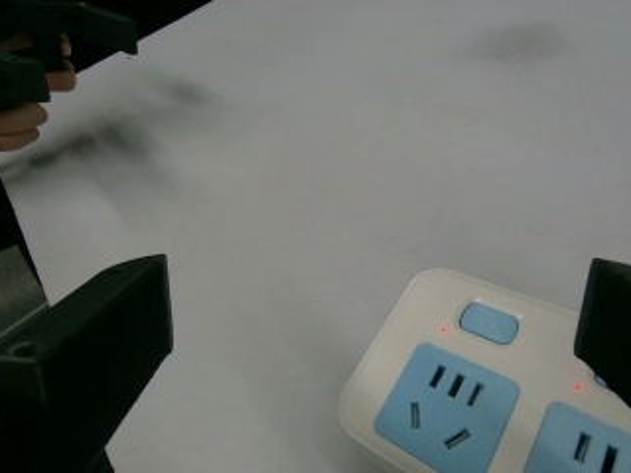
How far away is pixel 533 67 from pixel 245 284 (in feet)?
0.738

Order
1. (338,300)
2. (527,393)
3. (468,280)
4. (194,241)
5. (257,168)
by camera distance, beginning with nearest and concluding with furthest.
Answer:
(527,393)
(468,280)
(338,300)
(194,241)
(257,168)

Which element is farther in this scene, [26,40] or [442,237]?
[26,40]

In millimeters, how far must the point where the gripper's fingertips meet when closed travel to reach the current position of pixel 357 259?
103

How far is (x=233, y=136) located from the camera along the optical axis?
32.6cm

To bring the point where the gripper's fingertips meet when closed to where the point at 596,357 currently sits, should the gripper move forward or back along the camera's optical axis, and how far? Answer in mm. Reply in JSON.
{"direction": "back", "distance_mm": 30}

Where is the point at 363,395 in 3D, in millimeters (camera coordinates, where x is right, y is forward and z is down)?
(16, 140, 52)

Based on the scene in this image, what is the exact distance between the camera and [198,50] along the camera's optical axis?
466 mm

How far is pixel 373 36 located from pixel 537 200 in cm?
22.6

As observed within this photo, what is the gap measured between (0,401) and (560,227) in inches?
8.06

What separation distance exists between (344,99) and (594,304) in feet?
0.851

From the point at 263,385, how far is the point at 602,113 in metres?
0.226

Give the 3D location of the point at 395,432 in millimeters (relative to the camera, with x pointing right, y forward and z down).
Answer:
(24, 129, 59)

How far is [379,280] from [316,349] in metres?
0.044

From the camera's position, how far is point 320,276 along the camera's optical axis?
0.704 feet

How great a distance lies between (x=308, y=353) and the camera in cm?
18.9

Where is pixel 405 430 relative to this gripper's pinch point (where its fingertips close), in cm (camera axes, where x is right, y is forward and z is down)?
(1.5, 1.6, 5.2)

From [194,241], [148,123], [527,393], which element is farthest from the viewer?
[148,123]

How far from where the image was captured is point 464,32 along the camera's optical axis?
32.2 cm

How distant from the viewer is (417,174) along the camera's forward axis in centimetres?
24.1

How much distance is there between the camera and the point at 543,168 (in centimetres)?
21.6

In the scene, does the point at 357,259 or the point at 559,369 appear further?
the point at 357,259

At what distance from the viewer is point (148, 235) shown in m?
0.278

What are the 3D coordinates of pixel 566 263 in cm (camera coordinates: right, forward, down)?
(10.7, 17.9, 1.1)

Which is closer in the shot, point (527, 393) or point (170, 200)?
point (527, 393)

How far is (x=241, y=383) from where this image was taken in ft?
0.622

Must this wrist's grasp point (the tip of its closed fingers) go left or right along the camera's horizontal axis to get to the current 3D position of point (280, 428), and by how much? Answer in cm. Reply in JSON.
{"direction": "left", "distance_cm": 2.6}
